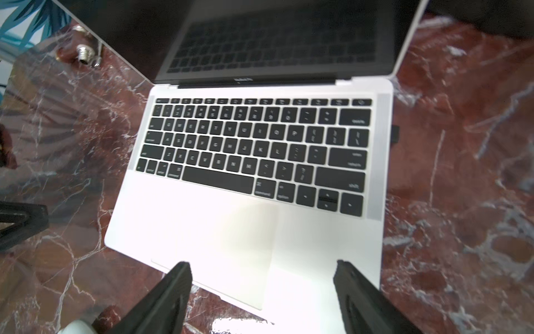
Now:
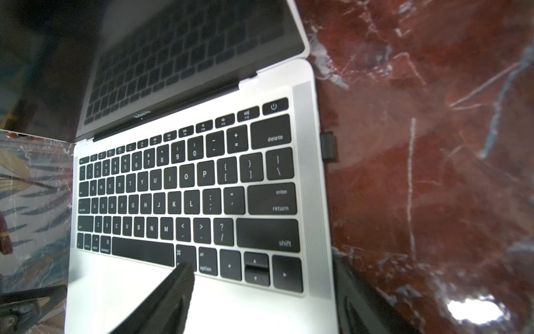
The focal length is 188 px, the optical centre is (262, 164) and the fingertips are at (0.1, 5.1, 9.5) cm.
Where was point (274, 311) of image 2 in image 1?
[337, 226]
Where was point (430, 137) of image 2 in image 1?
[451, 142]
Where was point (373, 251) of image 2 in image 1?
[406, 199]
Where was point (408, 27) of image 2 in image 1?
[449, 81]
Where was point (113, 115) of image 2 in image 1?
[206, 73]
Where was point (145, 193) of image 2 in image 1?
[231, 137]
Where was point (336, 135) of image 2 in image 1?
[400, 129]
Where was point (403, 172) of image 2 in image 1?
[432, 158]
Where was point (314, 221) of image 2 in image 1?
[377, 176]
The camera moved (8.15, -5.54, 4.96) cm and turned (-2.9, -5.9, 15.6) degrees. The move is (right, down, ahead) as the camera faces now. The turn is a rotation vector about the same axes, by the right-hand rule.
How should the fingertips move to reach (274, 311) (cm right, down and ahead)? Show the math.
Same point in image 1: (337, 226)
Lens distortion: small
Without the rotation = (337, 226) rotated by (2.9, 5.9, -15.6) degrees = (373, 193)
Shift in y = 193 - 311 = -118 px
Pixels from centre = 193 - 164 = 29 px
Depth = (focal length * move down - pixels from centre * move ahead) / shift = (188 * (-5.54) - 29 * 4.96) / (-118) = (-1041.52 - 143.84) / (-118) = -1185.36 / (-118) = 10.0 cm
Right of the camera ~ 0.6 cm
Down from the camera ~ 7.3 cm
Offset = (right, down, depth) - fingertips = (0.6, 7.3, 10.0) - (0.1, 5.1, 9.5) = (0.5, 2.2, 0.5) cm
Between the fingers? no
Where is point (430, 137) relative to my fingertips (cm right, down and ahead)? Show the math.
Same point in image 1: (451, 142)
Lens distortion: small
Without the rotation = (451, 142) rotated by (2.9, 5.9, -15.6) degrees = (481, 69)
Shift in y = 69 - 137 = -68 px
Pixels from centre = 69 - 164 = -95 px
Depth = (focal length * move down - pixels from centre * move ahead) / shift = (188 * (-5.54) - (-95) * 4.96) / (-68) = (-1041.52 - (-471.2)) / (-68) = -570.32 / (-68) = 8.4 cm
Right of the camera = (x - centre x) * depth / focal length = (430 - 262) * 8.4 / 188 = 7.5 cm
Down from the camera = (y - centre y) * depth / focal length = (137 - 164) * 8.4 / 188 = -1.2 cm
Offset = (right, down, depth) - fingertips = (7.5, -1.2, 8.4) - (0.1, 5.1, 9.5) = (7.4, -6.3, -1.1) cm
Between the fingers? no
